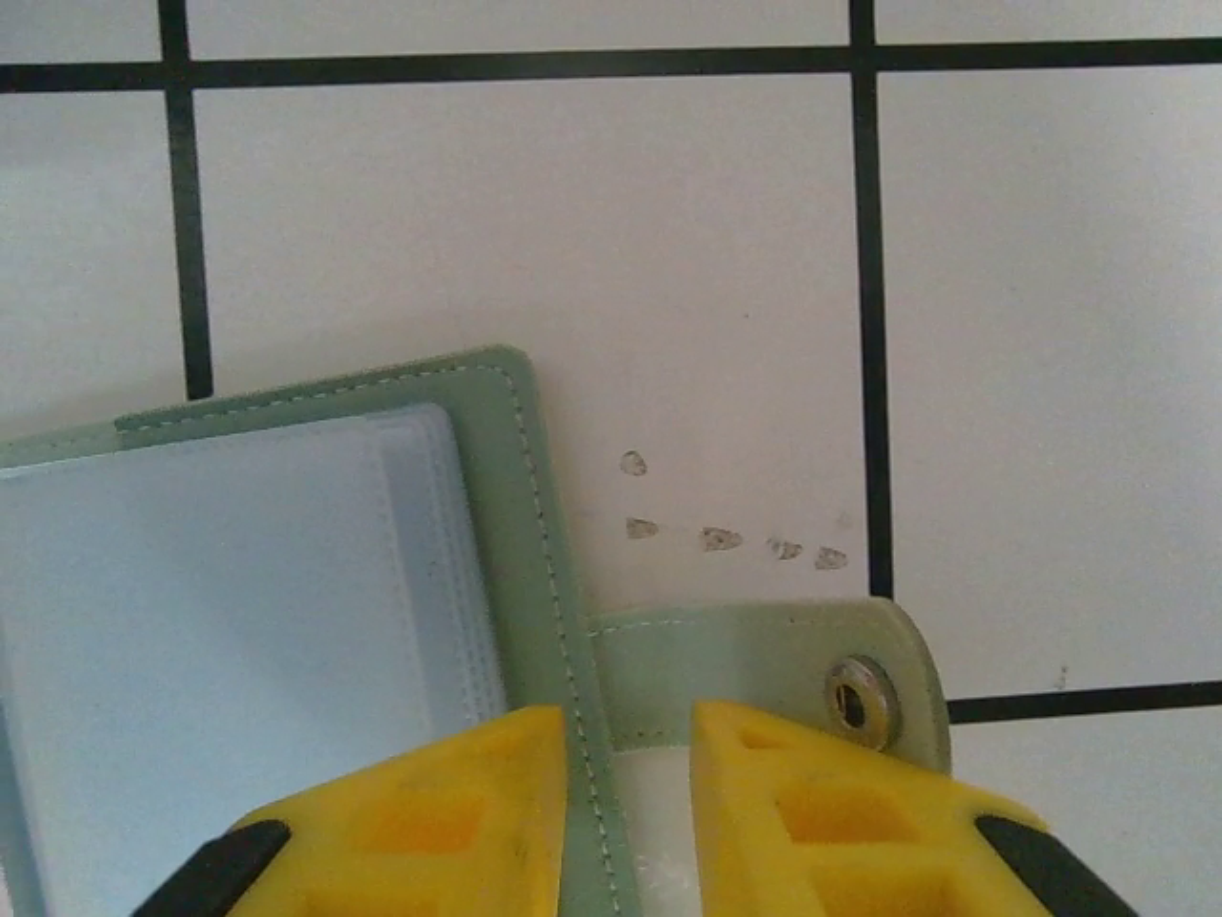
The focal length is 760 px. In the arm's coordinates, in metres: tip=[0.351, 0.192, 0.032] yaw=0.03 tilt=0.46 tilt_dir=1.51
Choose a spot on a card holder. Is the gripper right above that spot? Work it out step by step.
Card holder: at (251, 612)
Going straight down, the gripper lands at: (619, 694)
Offset right in the picture ≈ -0.051 m
Offset up in the picture ≈ 0.016 m
Picture right, in the arm's axes = (cos(yaw), sin(yaw)) = (cos(0.03), sin(0.03)) = (1.000, 0.030)
Picture up, in the arm's axes = (-sin(yaw), cos(yaw)) = (-0.030, 1.000)
Move = offset right × picture right + offset up × picture up = -0.051 × (1.000, 0.030) + 0.016 × (-0.030, 1.000) = (-0.051, 0.014) m
Target = tip + move = (0.351, 0.192) + (-0.051, 0.014) = (0.300, 0.206) m
Distance to move = √((-0.051)² + 0.014²) = 0.053 m
Lined up (within 0.02 m)? 0.053 ≥ 0.02, so no
